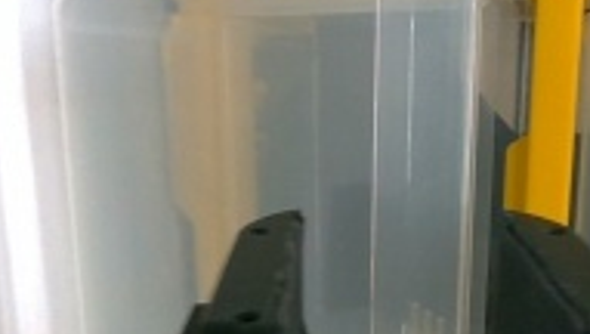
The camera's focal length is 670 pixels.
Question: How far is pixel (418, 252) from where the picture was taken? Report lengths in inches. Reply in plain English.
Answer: Along the camera's viewing axis, pixel (418, 252) is 3.3 in out.

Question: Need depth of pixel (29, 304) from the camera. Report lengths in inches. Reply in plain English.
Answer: Pixel (29, 304) lies at roughly 6.3 in from the camera.

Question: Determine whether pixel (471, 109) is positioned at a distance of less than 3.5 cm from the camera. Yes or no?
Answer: No

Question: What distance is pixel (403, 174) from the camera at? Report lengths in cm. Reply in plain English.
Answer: Measured from the camera, pixel (403, 174) is 8.0 cm away.

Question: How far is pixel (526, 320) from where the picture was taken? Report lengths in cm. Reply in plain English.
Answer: In this image, the depth of pixel (526, 320) is roughly 8.9 cm.

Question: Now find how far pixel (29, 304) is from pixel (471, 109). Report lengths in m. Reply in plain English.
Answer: A straight line from pixel (471, 109) to pixel (29, 304) would be 0.120 m long.

